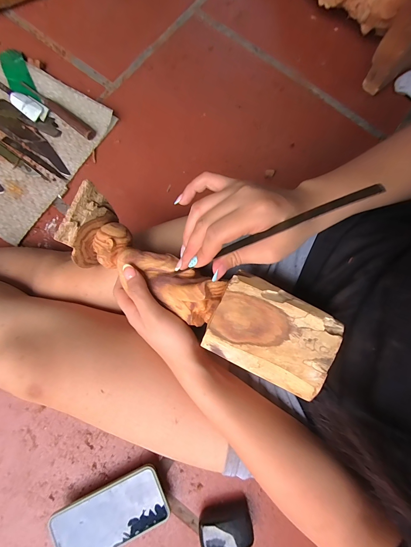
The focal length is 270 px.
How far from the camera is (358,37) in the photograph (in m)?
0.585

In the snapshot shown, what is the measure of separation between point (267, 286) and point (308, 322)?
48mm

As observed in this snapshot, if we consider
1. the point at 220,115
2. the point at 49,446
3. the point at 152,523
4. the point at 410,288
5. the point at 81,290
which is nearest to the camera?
the point at 410,288

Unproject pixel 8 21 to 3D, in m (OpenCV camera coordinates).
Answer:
(-0.420, -0.538, 0.580)

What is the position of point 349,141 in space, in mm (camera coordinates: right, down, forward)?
(297, -273, 562)

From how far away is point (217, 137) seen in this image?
1.754 ft

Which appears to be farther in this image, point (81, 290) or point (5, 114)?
point (5, 114)

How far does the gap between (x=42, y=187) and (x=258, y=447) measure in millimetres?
537

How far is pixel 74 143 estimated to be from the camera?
51.8cm

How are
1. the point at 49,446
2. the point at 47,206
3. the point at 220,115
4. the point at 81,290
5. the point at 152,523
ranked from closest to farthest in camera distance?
the point at 81,290, the point at 152,523, the point at 49,446, the point at 47,206, the point at 220,115

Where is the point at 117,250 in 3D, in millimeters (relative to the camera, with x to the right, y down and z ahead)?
(-99, -26, 307)

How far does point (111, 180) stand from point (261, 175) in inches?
11.10

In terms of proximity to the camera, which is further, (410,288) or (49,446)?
(49,446)

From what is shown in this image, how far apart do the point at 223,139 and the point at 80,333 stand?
438mm

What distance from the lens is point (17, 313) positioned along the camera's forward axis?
308mm

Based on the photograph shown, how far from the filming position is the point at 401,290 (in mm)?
218

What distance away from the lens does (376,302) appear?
249mm

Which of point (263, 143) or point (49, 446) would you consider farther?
point (263, 143)

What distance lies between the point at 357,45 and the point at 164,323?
2.416ft

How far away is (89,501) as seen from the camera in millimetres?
382

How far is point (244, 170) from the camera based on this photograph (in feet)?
1.675

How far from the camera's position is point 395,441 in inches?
7.17

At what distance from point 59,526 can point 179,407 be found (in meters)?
0.278
